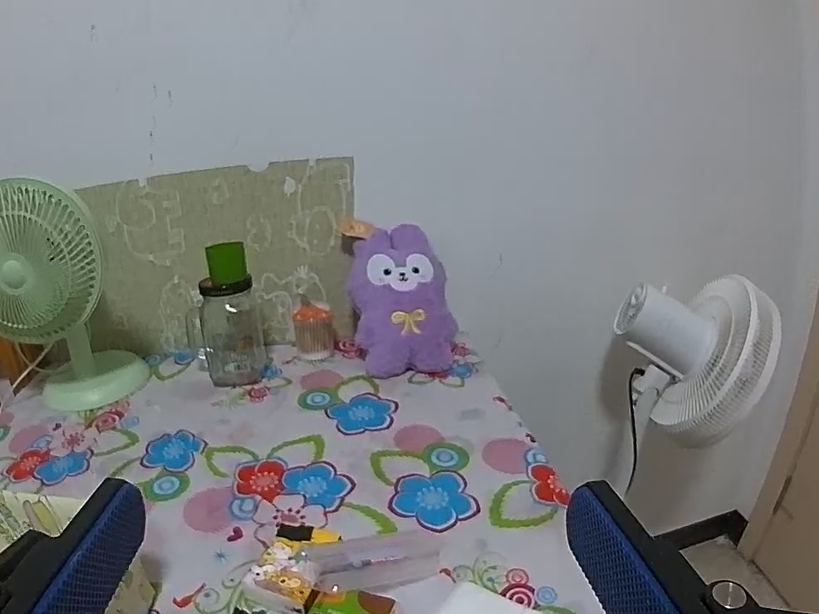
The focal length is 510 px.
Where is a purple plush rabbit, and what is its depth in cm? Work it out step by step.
Position in the image: (398, 281)
Edges: (357, 308), (445, 293)
Size in pixels = sqrt((445 - 357)**2 + (308 - 293)**2) = 89 px
Physical size ~ 12.2 cm
Depth = focal length * physical size / size in pixels = 510 * 12.2 / 89 = 69.9 cm
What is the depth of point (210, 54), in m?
0.643
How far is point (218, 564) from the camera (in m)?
0.377
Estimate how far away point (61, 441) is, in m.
0.555
